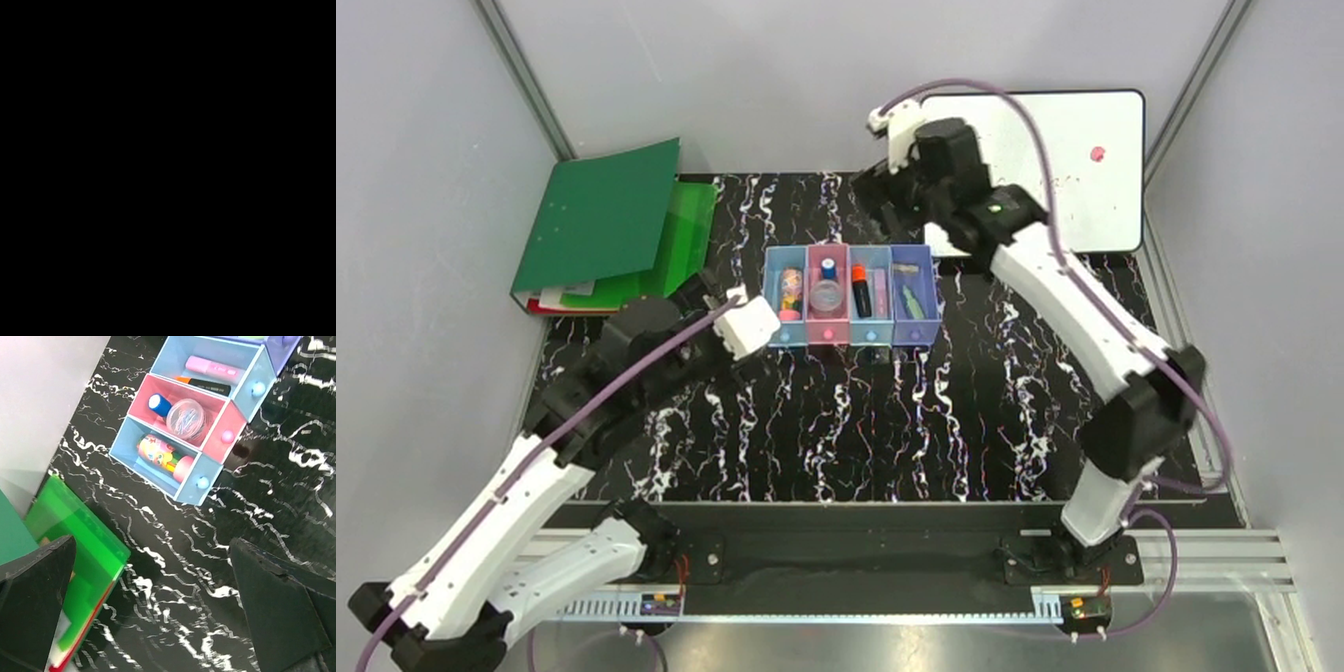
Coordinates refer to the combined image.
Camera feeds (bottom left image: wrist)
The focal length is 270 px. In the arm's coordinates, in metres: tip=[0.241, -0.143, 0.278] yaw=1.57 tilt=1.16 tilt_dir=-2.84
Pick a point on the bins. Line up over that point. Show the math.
Bins: pixel (204, 420)
Going straight down, the gripper lands at: (265, 555)
Error right in the image ≈ -0.064 m
Error up in the image ≈ 0.197 m
Image right, in the arm's axes = (cos(yaw), sin(yaw)) = (cos(1.57), sin(1.57)) = (0.001, 1.000)
Image up, in the arm's axes = (-sin(yaw), cos(yaw)) = (-1.000, 0.001)
Move = error right × image right + error up × image up = -0.064 × (0.001, 1.000) + 0.197 × (-1.000, 0.001) = (-0.197, -0.064) m
Goal = tip + move = (0.241, -0.143) + (-0.197, -0.064) = (0.044, -0.207) m
Distance to move = √((-0.197)² + (-0.064)²) = 0.207 m
Already lined up (within 0.02 m)? 0.207 ≥ 0.02, so no
